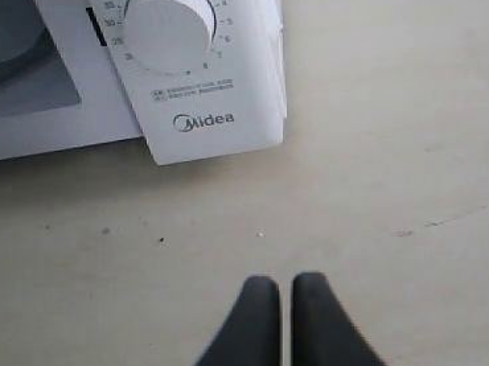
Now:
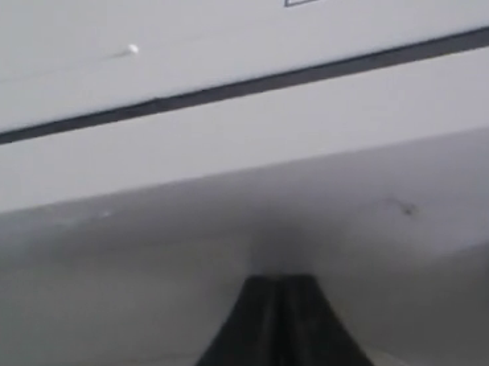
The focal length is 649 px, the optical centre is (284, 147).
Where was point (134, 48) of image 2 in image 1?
out of view
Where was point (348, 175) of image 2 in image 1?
out of view
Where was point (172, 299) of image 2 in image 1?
out of view
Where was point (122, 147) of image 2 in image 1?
out of view
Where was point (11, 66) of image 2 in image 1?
out of view
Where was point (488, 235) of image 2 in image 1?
out of view
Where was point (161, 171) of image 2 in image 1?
out of view
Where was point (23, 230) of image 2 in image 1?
out of view
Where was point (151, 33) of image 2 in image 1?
out of view
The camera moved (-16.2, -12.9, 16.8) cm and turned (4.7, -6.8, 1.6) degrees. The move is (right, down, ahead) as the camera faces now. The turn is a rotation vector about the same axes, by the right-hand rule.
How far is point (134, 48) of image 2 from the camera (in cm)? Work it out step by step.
In image 1: out of view, so can't triangulate
Estimated depth ≈ 17.6 cm
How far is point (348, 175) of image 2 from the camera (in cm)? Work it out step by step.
In image 1: out of view, so can't triangulate
Estimated depth ≈ 10.8 cm
